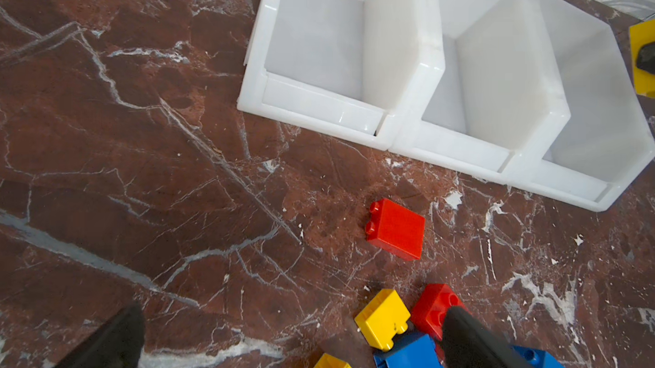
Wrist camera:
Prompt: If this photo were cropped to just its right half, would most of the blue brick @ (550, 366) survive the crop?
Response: yes

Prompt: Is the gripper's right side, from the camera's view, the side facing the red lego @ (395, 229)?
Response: yes

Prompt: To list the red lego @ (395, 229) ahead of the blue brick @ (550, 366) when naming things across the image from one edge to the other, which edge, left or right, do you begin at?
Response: left

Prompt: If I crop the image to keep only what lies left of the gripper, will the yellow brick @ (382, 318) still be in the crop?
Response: no

